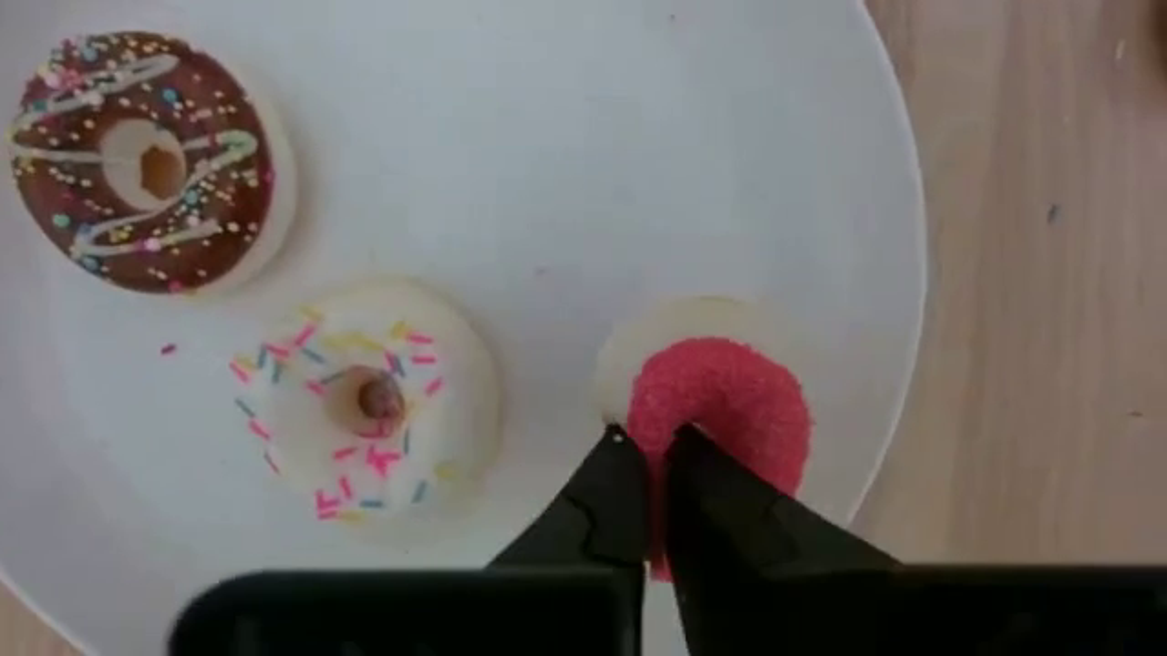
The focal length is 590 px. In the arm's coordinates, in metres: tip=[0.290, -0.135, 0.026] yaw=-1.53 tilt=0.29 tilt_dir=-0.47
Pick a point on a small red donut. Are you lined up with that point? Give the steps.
Small red donut: at (719, 405)
Going straight down, the gripper lands at: (617, 408)
Error right in the picture ≈ 0.011 m
Error up in the picture ≈ 0.009 m
Picture right, in the arm's axes = (cos(yaw), sin(yaw)) = (cos(-1.53), sin(-1.53)) = (0.041, -0.999)
Picture up, in the arm's axes = (-sin(yaw), cos(yaw)) = (0.999, 0.041)
Move = error right * picture right + error up * picture up = 0.011 * (0.041, -0.999) + 0.009 * (0.999, 0.041) = (0.009, -0.011) m
Goal = tip + move = (0.290, -0.135) + (0.009, -0.011) = (0.299, -0.146) m
Length of the move = sqrt(0.009^2 + (-0.011)^2) = 0.014 m
Lined up (within 0.02 m)? 0.014 < 0.02, so yes
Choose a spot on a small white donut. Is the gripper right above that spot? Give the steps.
Small white donut: at (374, 396)
Going straight down, the gripper lands at: (617, 408)
Error right in the picture ≈ -0.051 m
Error up in the picture ≈ 0.006 m
Picture right, in the arm's axes = (cos(yaw), sin(yaw)) = (cos(-1.53), sin(-1.53)) = (0.041, -0.999)
Picture up, in the arm's axes = (-sin(yaw), cos(yaw)) = (0.999, 0.041)
Move = error right * picture right + error up * picture up = -0.051 * (0.041, -0.999) + 0.006 * (0.999, 0.041) = (0.004, 0.051) m
Goal = tip + move = (0.290, -0.135) + (0.004, 0.051) = (0.294, -0.084) m
Length of the move = sqrt(0.004^2 + 0.051^2) = 0.051 m
Lined up (within 0.02 m)? 0.051 >= 0.02, so no
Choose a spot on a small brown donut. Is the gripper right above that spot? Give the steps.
Small brown donut: at (141, 163)
Going straight down, the gripper lands at: (617, 408)
Error right in the picture ≈ -0.091 m
Error up in the picture ≈ 0.051 m
Picture right, in the arm's axes = (cos(yaw), sin(yaw)) = (cos(-1.53), sin(-1.53)) = (0.041, -0.999)
Picture up, in the arm's axes = (-sin(yaw), cos(yaw)) = (0.999, 0.041)
Move = error right * picture right + error up * picture up = -0.091 * (0.041, -0.999) + 0.051 * (0.999, 0.041) = (0.047, 0.093) m
Goal = tip + move = (0.290, -0.135) + (0.047, 0.093) = (0.337, -0.042) m
Length of the move = sqrt(0.047^2 + 0.093^2) = 0.104 m
Lined up (within 0.02 m)? 0.104 >= 0.02, so no
